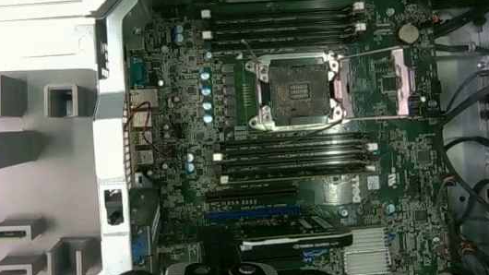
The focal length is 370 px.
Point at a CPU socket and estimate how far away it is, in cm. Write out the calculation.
Location: (295, 100)
Opposite edges: (291, 54), (297, 129)
Span in the image = sqrt((297 - 291)^2 + (129 - 54)^2) = 75 px
True span: about 7.4 cm
Depth = focal length * true span / span in the image = 370 * 7.4 / 75 = 36.5 cm
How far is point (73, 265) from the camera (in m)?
0.348
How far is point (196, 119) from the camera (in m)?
0.358
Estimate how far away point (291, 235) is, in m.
0.287
